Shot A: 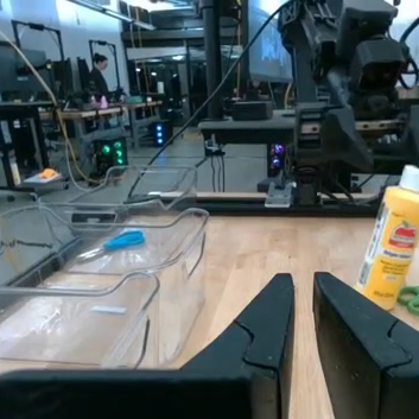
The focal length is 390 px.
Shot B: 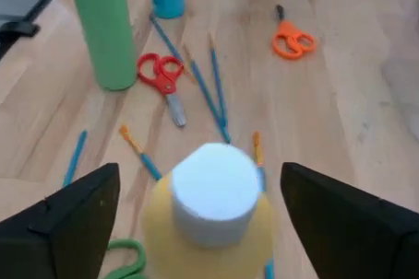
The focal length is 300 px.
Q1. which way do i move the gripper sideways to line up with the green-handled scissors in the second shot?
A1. left

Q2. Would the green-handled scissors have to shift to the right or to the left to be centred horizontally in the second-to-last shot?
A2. left

